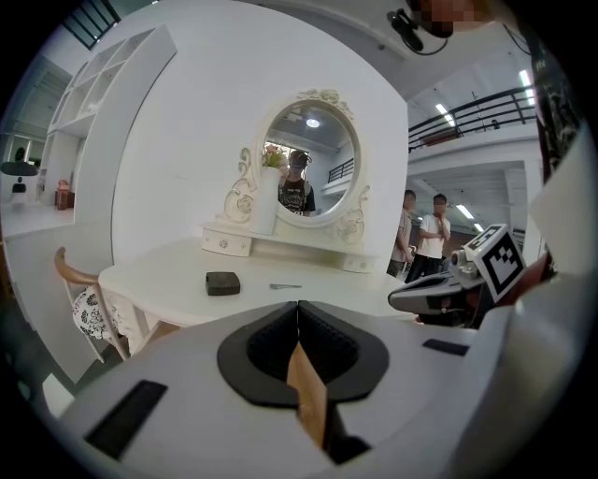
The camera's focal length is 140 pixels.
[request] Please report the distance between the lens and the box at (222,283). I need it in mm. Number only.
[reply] 252
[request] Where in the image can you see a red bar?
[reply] not found
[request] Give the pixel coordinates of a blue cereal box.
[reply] not in the image
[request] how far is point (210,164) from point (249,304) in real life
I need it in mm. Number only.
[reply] 579
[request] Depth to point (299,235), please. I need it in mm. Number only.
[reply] 621
